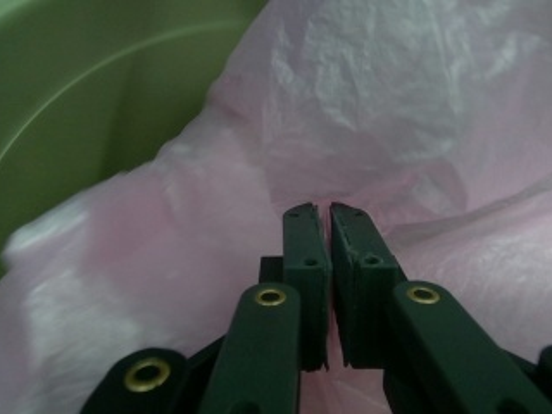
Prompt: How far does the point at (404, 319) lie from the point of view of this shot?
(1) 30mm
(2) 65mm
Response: (2)

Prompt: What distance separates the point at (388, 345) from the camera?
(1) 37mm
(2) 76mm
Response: (2)

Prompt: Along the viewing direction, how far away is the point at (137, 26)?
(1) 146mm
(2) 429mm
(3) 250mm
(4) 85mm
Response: (1)

